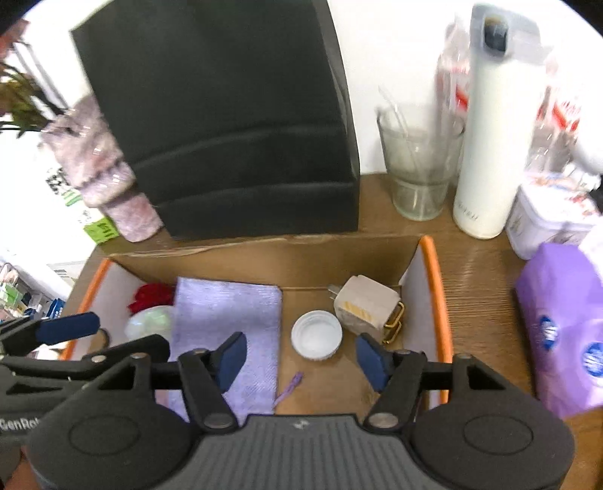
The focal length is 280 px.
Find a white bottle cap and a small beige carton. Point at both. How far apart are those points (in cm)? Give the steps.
White bottle cap: pixel (317, 334), depth ≈ 21.6 cm
Small beige carton: pixel (368, 305), depth ≈ 19.3 cm
Gap in the image plane ≈ 4.3 cm
Depth gap = 21.6 − 19.3 = 2.3 cm
Distance = √(gap in the image plane² + depth gap²) = √(4.3² + 2.3²) = 4.9 cm
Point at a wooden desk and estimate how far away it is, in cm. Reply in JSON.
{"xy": [479, 287], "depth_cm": 21.9}
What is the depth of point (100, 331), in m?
0.234
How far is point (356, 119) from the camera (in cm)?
29.5
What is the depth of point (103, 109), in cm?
20.2
